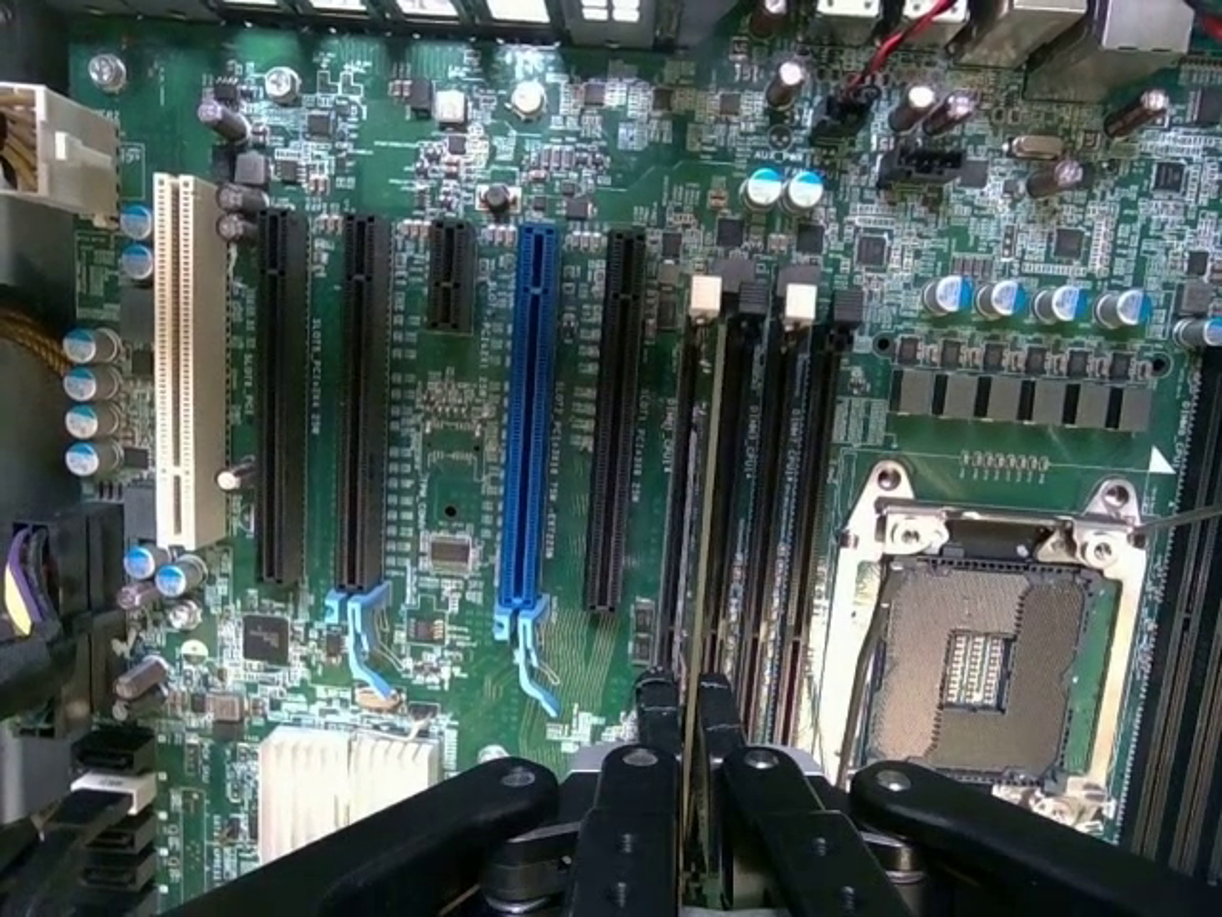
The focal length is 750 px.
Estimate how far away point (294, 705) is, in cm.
19.6
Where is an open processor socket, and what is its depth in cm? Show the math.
Pixel: (982, 658)
Edges: (825, 621), (1129, 657)
Apparent span = √((1129 - 825)² + (657 - 621)²) = 306 px
Real span ≈ 7.7 cm
Distance from the camera = focal length · real span / apparent span = 750 · 7.7 / 306 = 18.9 cm
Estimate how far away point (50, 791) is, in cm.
19.6
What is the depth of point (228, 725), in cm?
19.7
